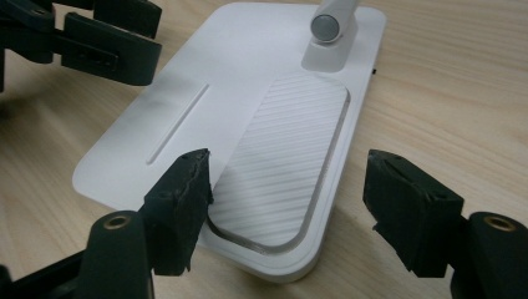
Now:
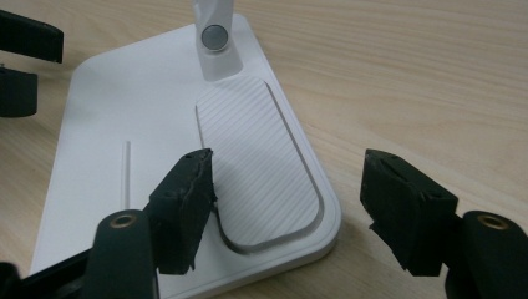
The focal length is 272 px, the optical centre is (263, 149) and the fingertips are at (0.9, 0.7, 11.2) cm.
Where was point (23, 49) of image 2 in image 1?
[123, 23]
